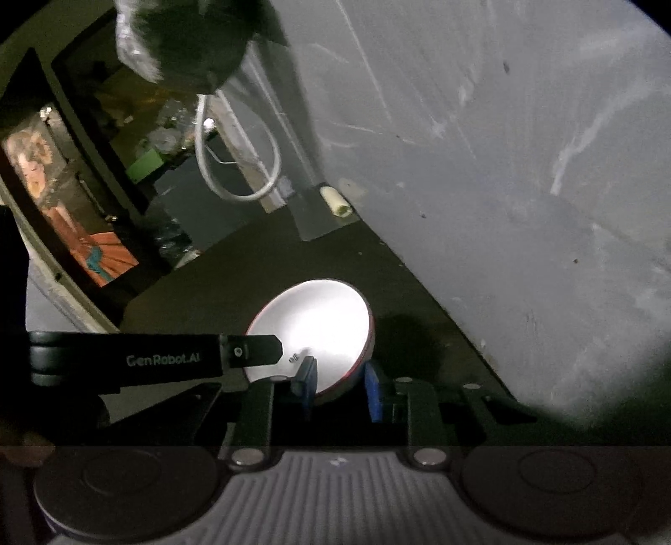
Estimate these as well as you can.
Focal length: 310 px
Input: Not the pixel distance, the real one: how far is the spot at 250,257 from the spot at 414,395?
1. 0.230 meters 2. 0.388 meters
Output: 2. 0.388 meters
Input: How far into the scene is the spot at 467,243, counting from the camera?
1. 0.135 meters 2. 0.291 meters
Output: 1. 0.135 meters
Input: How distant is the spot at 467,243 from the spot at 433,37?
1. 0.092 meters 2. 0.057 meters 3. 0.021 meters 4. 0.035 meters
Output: 1. 0.092 meters
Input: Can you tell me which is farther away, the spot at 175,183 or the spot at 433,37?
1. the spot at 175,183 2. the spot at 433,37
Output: 1. the spot at 175,183
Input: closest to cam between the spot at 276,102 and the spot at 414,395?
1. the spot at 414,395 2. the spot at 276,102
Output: 1. the spot at 414,395
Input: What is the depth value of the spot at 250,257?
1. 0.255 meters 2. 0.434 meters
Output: 2. 0.434 meters
